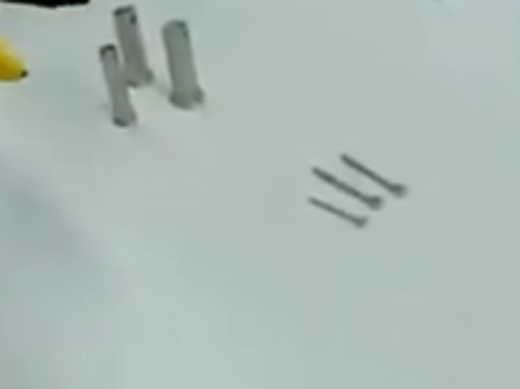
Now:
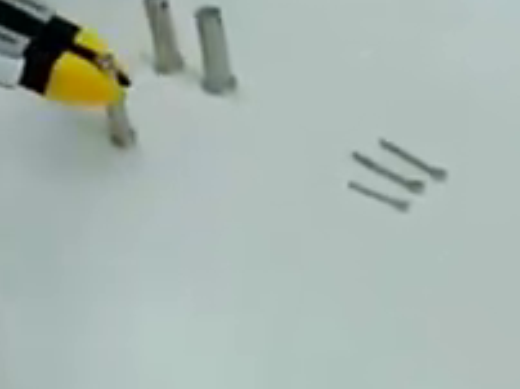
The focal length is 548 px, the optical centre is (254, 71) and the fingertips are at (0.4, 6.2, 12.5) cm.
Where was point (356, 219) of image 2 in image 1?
[321, 235]
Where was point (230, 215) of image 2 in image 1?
[195, 227]
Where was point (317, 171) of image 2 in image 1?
[282, 186]
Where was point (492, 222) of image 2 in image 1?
[455, 237]
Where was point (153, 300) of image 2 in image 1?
[122, 308]
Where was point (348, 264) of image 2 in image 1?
[309, 277]
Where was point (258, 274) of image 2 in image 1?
[221, 286]
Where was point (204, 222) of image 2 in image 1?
[171, 234]
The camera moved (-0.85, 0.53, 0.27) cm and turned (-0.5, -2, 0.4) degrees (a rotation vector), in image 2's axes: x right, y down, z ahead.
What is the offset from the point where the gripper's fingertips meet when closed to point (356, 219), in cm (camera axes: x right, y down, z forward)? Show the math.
In image 1: (321, 235)
Lens distortion: too large to triangulate
Depth by eye: about 29.5 cm
Right of the camera: about 5.7 cm
Down from the camera: about 8.3 cm
From the fingertips = (right, down, depth) - fingertips = (5.7, 8.3, 29.5) - (0.4, 6.2, 12.5) = (5.3, 2.1, 17.0) cm
Between the fingers? no
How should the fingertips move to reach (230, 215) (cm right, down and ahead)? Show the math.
In image 1: (195, 227)
Lens distortion: small
Without the rotation = (195, 227) rotated by (0.5, 2, -0.4) degrees = (215, 222)
Disparity in x = 215 - 230 = -15 px
Pixels from centre = 215 - 254 = -39 px
Depth = (focal length * move right - pixels from centre * move ahead) / disparity = (548 * (-0.85) - (-39) * 0.27) / (-15) = (-465.8 - (-10.53)) / (-15) = -455.27 / (-15) = 30.4 cm
Right of the camera: about -1.4 cm
Down from the camera: about 8.2 cm
From the fingertips = (right, down, depth) - fingertips = (-1.4, 8.2, 30.4) - (0.4, 6.2, 12.5) = (-1.8, 2.0, 17.9) cm
Between the fingers? no
